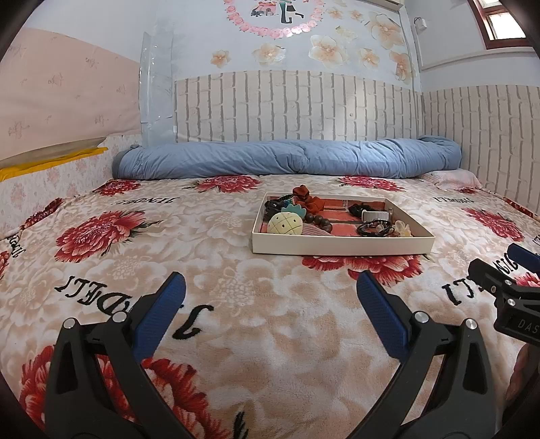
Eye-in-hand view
Which one's nearer, the spot at pixel (398, 277) or the spot at pixel (330, 46)?

spot at pixel (398, 277)

What distance is the spot at pixel (128, 281) from the camera at? Use cm. Just the number.

24

Where along the depth axis is the spot at pixel (276, 172), counting from the camera? Use cm. Just the number.

93

What's the depth to the spot at pixel (413, 77)? Use cm. Just the number.

107

Give me the depth of the spot at pixel (347, 78). Use cm. Just the number.

113

I'd like the distance from the camera to the spot at pixel (141, 137). Use cm. Just the number.

115

How far are the spot at pixel (128, 281) and the spot at pixel (413, 77) from each other? Use cm. Just the number.

196

